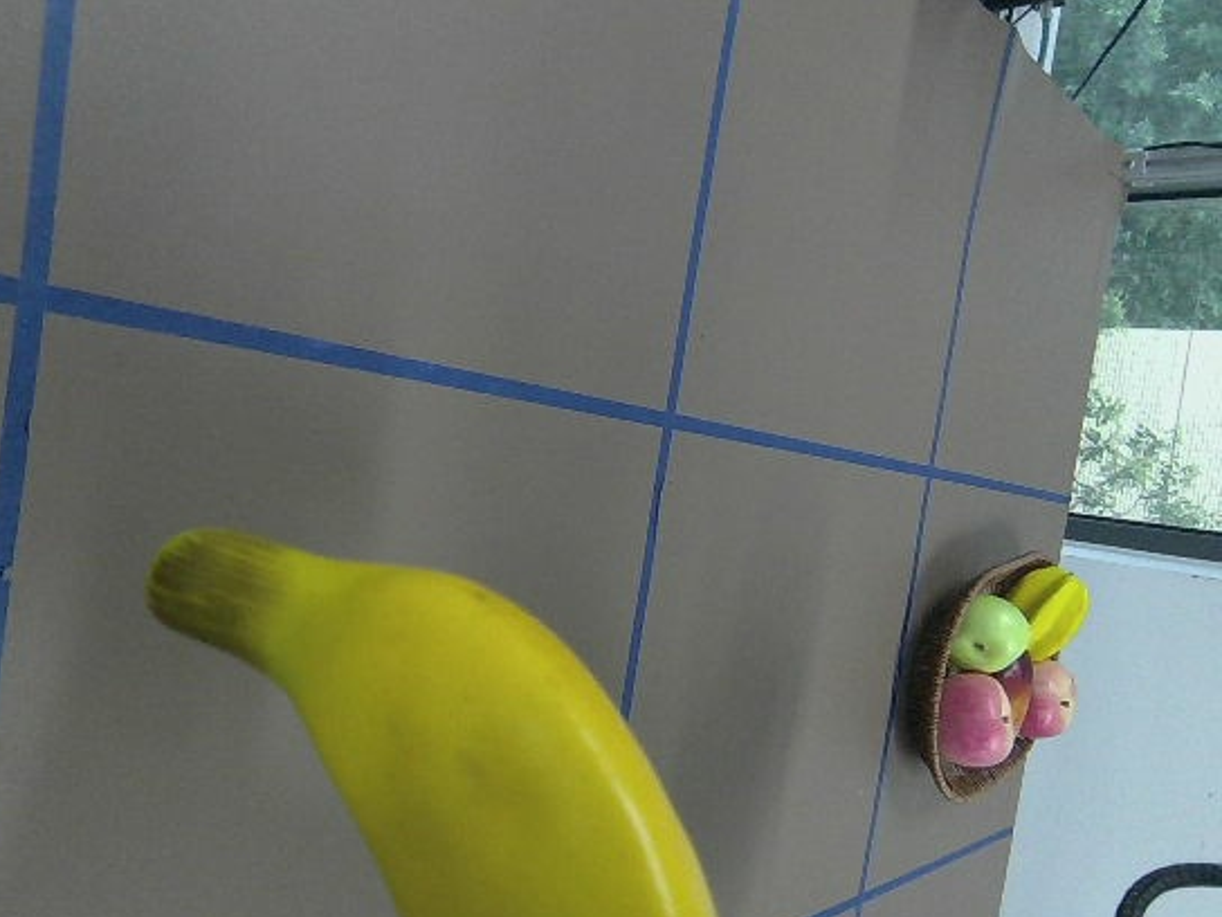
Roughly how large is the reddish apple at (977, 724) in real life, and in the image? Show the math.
Physical size: about 8.3 cm
Edge pixels: (977, 673), (977, 767)
Apparent size = 767 - 673 = 94 px
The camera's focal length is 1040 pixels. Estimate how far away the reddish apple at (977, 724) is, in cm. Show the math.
Depth = focal length * physical size / apparent size = 1040 * 8.3 / 94 = 91.8 cm
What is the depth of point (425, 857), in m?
0.15
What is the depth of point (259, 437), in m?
0.45
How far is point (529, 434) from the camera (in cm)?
57.0
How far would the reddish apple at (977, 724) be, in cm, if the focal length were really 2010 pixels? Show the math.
Depth = focal length * physical size / apparent size = 2010 * 8.3 / 94 = 177.5 cm
